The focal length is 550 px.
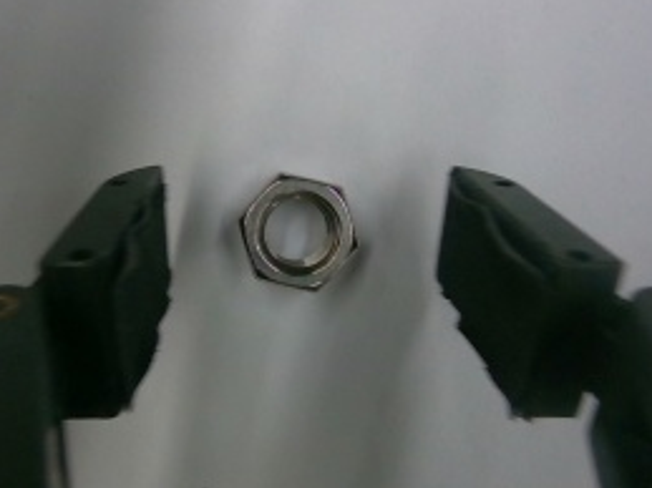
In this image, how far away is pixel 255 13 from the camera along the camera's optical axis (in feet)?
0.367

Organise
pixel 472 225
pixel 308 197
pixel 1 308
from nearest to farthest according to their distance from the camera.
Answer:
pixel 1 308, pixel 472 225, pixel 308 197

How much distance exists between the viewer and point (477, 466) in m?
0.129

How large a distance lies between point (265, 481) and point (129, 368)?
0.060m

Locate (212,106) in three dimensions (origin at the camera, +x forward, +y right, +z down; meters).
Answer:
(0.113, -0.024, -0.029)

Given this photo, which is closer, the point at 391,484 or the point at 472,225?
the point at 472,225

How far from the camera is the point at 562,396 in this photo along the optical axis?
8.2 centimetres

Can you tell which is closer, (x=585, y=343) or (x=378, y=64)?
(x=585, y=343)

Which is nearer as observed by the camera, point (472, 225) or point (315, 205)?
point (472, 225)

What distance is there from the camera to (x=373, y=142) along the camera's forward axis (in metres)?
0.118

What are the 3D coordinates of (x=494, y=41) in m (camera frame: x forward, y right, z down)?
(0.119, 0.035, -0.043)

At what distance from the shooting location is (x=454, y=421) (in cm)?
12.7

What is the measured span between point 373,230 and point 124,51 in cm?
6.5

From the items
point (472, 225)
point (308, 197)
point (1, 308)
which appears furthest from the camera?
point (308, 197)

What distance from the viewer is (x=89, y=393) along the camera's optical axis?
74mm

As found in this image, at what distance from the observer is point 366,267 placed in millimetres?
120

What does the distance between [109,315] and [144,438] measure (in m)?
0.060

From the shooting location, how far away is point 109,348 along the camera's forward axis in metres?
0.071

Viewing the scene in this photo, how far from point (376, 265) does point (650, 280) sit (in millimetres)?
61

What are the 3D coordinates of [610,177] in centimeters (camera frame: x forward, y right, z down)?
(12.5, 6.1, -1.5)

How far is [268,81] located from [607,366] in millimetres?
80

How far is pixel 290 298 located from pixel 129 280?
49mm

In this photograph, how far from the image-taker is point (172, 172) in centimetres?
11.3
